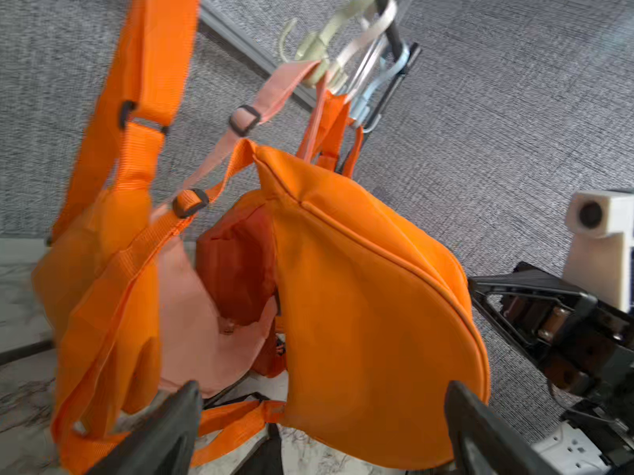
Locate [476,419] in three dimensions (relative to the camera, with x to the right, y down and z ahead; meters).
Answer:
(0.047, 0.051, 0.078)

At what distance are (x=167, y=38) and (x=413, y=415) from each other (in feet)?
0.89

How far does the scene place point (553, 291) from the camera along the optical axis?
0.20m

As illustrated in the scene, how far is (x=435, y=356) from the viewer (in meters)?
0.17

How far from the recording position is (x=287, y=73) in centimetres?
26.4

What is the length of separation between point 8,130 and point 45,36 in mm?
141

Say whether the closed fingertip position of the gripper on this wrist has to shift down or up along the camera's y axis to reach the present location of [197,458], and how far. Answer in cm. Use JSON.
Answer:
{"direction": "down", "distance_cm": 14.6}

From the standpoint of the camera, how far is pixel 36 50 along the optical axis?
379 millimetres

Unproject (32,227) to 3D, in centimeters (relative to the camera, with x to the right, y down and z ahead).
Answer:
(-52.1, -1.7, 48.8)

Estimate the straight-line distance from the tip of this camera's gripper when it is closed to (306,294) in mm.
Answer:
105

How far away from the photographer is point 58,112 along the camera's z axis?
0.43 metres

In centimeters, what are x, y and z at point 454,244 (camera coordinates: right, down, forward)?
(34.8, 1.8, 67.1)

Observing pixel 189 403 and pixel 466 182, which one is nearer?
pixel 189 403

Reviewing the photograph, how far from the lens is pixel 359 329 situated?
0.19 metres

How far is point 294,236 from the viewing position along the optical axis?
0.646 ft

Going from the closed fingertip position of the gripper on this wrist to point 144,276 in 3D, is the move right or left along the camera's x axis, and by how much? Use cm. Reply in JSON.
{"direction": "left", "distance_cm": 10.6}

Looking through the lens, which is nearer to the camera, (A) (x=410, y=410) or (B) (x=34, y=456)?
(A) (x=410, y=410)

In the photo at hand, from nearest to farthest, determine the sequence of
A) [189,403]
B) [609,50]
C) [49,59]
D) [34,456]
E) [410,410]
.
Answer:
[189,403], [410,410], [34,456], [49,59], [609,50]

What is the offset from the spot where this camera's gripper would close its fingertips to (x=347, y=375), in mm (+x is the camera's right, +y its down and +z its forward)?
(22, 45, 103)

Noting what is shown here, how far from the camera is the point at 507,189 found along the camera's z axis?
2.019 feet

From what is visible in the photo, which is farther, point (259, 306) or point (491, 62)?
point (491, 62)

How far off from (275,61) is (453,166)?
488 mm

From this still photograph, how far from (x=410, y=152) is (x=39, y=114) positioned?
75.4cm

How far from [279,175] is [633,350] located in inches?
10.76

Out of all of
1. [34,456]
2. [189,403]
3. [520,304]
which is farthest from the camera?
[34,456]

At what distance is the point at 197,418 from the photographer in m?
0.09

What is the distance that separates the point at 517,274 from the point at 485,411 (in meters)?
0.19
